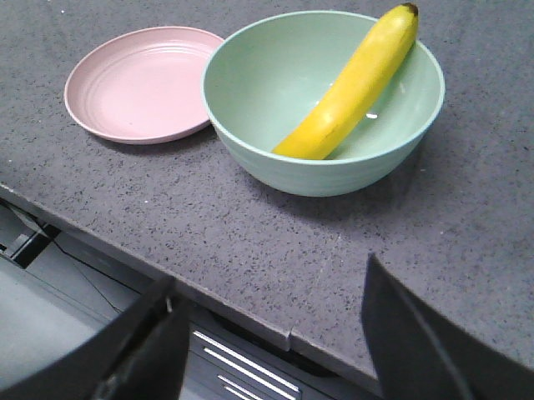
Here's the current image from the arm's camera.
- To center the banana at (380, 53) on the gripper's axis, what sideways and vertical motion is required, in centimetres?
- Right 9.3 cm, then up 5.7 cm
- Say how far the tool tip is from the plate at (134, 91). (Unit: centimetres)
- 42.3 cm
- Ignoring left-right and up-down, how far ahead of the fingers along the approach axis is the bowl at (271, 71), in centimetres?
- 33.3 cm
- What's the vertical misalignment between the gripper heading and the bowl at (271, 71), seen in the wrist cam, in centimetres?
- Up 3.8 cm
